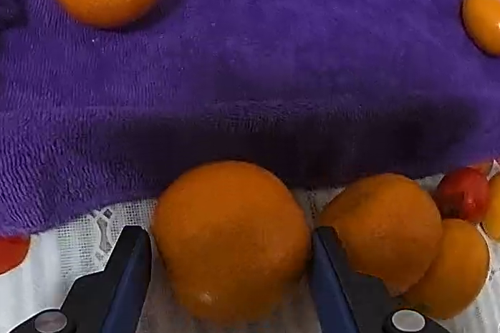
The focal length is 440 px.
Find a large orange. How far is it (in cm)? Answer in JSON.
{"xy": [229, 228], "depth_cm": 10.1}
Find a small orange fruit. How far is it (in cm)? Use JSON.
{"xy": [492, 21], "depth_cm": 20.7}
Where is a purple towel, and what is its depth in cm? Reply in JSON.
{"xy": [301, 44], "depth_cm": 18.4}
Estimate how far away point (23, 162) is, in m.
0.102
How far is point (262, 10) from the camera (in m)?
0.188
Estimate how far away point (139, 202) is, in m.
0.136
